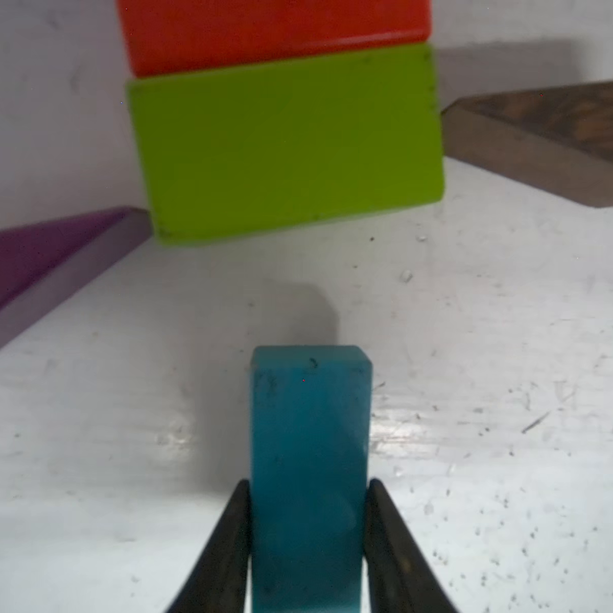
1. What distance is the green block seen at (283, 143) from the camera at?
3 inches
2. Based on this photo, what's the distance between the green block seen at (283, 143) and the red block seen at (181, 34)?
1 inch
